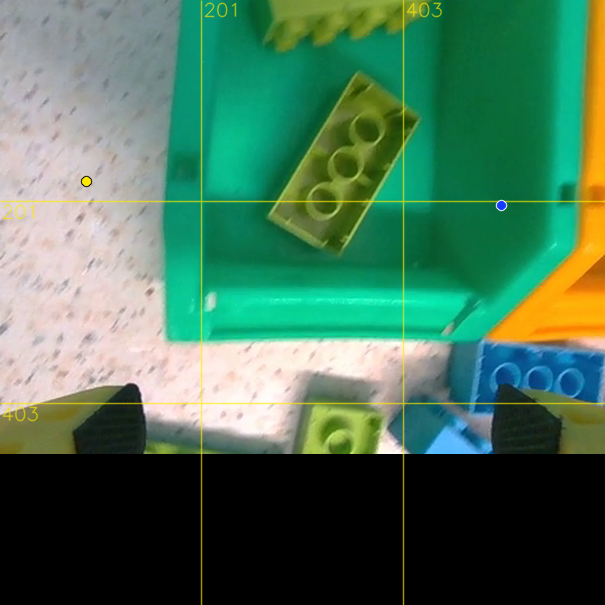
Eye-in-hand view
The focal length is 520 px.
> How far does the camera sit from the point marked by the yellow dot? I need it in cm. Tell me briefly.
Estimated at 19.9 centimetres.
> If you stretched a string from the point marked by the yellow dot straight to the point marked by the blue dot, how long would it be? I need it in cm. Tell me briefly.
About 15.4 centimetres.
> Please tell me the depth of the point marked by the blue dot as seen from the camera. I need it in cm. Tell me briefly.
The point marked by the blue dot sits about 18.3 centimetres away.
